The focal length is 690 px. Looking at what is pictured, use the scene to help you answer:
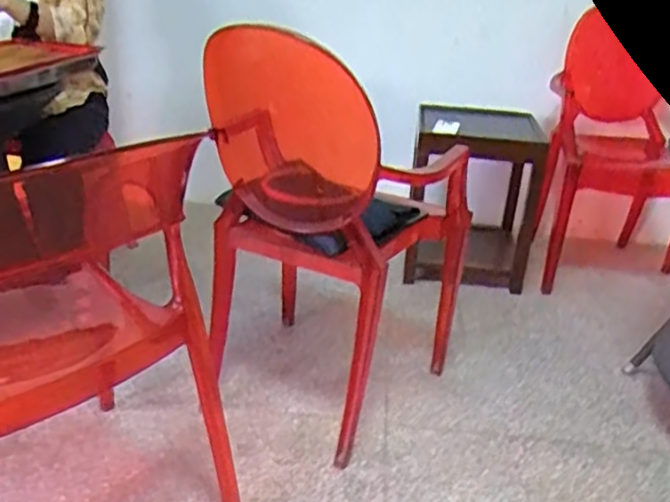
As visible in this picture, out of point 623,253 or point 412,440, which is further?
point 623,253

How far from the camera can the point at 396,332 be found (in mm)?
1971

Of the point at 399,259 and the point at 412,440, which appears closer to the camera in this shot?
the point at 412,440

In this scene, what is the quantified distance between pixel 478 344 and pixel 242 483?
2.612 feet

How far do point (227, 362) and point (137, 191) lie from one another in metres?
0.647

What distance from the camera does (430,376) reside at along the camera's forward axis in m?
1.768

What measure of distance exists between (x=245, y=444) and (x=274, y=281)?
0.715 metres

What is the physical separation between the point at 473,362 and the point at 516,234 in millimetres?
654

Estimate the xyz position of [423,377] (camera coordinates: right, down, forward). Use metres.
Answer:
(0.224, 0.323, 1.764)

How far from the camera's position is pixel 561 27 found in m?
2.388

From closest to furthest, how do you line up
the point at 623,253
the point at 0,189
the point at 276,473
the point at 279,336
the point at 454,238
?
1. the point at 0,189
2. the point at 276,473
3. the point at 454,238
4. the point at 279,336
5. the point at 623,253

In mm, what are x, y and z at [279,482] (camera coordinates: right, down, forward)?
(-113, 474, 1416)

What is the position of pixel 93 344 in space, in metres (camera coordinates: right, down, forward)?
(-0.378, 0.146, 1.085)

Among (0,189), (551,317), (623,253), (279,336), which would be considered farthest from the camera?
(623,253)

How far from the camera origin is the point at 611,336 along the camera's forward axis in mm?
2034

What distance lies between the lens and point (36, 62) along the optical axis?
1.540m

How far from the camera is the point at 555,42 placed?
2.412 metres

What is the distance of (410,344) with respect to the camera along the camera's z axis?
1880 mm

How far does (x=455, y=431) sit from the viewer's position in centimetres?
159.6

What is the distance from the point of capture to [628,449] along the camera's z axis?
156.5 centimetres

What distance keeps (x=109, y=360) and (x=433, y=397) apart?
86.3 centimetres

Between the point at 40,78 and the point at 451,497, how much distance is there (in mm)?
1259
